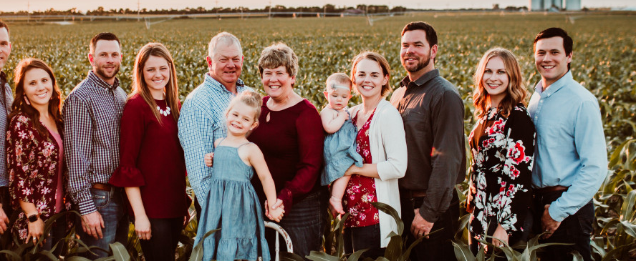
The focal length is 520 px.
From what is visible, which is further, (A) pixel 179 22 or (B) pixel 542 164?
(A) pixel 179 22

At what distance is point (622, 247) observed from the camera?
3238mm

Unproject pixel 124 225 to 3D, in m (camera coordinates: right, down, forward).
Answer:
(-1.22, 0.60, 3.18)

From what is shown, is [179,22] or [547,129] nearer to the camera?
[547,129]

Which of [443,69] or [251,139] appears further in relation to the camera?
[443,69]

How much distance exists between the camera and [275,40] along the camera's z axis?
29.9 meters

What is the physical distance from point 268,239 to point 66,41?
99.9ft

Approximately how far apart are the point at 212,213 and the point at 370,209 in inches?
36.3

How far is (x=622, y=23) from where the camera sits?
200ft

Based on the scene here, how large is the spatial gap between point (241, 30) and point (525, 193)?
135ft

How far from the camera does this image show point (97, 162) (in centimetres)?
293

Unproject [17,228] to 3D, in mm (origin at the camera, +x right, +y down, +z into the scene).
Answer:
(-1828, 601, 2985)

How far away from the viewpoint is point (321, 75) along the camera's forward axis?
609 inches

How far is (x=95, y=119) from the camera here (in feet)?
9.56

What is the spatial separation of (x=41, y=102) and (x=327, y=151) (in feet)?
5.55

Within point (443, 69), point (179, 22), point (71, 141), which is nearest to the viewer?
point (71, 141)

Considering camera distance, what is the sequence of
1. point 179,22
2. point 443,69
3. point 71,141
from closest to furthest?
point 71,141 → point 443,69 → point 179,22

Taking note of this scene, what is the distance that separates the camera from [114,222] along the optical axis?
10.0ft

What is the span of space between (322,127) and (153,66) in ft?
3.41

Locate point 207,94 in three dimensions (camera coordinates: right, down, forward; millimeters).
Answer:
(-645, -208, 2956)

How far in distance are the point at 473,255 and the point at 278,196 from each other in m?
1.18

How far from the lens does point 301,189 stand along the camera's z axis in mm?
2886

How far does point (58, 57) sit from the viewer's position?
63.3 ft
